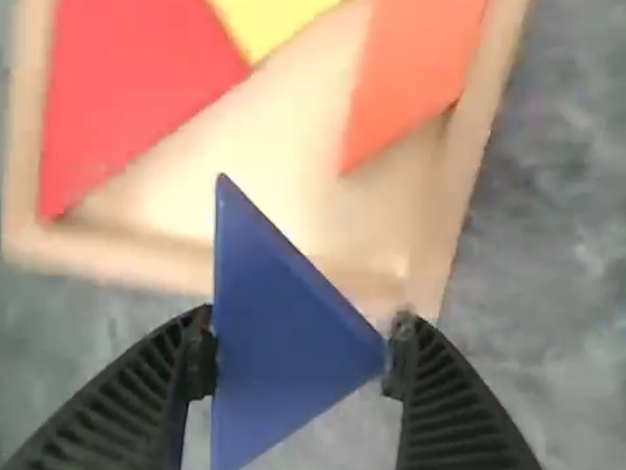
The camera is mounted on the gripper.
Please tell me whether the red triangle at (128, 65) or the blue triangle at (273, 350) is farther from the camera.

The red triangle, it's more distant.

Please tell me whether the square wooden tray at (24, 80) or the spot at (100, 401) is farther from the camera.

The square wooden tray at (24, 80), it's more distant.

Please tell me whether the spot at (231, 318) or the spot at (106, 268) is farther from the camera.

The spot at (106, 268), it's more distant.

